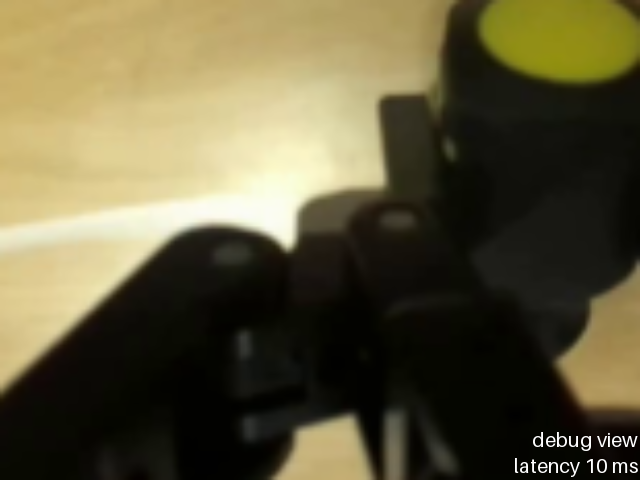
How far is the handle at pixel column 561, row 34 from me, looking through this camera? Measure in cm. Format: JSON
{"answer_cm": 15.6}

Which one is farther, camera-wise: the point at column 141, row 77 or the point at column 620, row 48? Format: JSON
{"answer": "point at column 141, row 77"}

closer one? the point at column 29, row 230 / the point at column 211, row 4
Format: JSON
{"answer": "point at column 211, row 4"}

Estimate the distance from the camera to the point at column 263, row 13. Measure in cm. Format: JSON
{"answer_cm": 20.8}

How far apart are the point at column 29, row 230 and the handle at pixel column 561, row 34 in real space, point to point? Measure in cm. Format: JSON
{"answer_cm": 14.2}

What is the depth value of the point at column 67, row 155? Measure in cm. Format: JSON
{"answer_cm": 23.5}

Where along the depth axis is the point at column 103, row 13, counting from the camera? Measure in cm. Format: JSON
{"answer_cm": 21.5}

